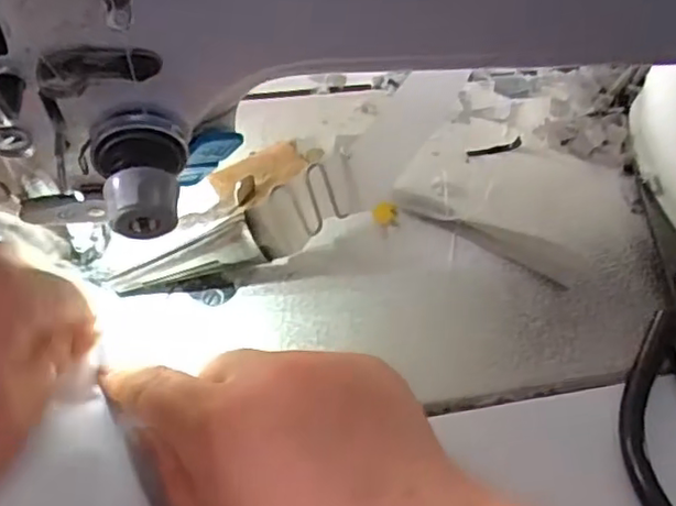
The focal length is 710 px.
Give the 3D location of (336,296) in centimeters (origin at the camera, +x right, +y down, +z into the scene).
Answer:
(-0.1, 1.9, 30.9)

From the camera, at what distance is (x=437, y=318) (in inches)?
12.11

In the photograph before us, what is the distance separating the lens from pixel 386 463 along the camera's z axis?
0.692ft

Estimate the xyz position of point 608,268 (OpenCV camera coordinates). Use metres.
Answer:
(0.125, 0.007, 0.327)

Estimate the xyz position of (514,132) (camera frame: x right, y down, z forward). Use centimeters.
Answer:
(9.1, -6.2, 36.7)

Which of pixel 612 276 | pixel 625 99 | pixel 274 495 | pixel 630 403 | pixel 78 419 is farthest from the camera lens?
pixel 625 99

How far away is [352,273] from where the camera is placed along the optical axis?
0.32 metres

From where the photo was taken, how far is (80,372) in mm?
265

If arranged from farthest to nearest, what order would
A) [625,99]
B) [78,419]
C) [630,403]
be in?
[625,99], [630,403], [78,419]

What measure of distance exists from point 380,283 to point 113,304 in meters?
0.11

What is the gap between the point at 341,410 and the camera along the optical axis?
0.21 m

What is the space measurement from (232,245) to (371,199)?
0.07 metres

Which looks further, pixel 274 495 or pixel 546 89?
pixel 546 89

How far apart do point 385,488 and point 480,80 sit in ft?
0.82

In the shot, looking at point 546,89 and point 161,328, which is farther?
point 546,89

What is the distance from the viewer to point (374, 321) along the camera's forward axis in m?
0.30

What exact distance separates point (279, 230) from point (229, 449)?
0.363 ft

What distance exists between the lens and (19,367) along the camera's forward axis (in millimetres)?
205

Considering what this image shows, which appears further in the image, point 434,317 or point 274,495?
point 434,317

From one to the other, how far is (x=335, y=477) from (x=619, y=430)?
0.446 feet

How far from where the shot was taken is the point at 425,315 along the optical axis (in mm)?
308

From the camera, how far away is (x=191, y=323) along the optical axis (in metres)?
0.29

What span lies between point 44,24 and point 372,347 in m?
0.19
